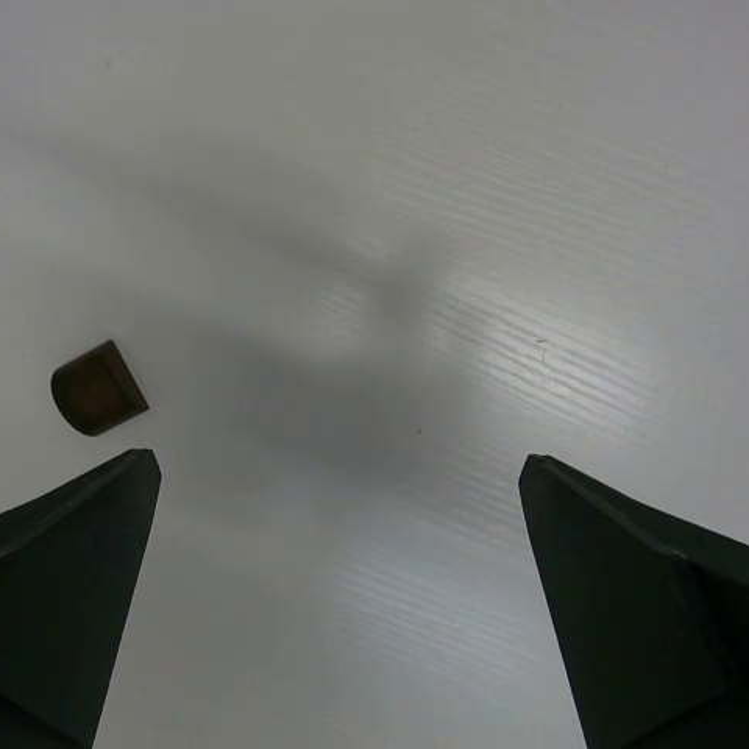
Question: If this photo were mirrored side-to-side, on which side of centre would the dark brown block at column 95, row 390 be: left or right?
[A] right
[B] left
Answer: A

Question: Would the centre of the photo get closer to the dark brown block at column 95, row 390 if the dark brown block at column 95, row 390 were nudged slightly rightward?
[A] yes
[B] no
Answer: A

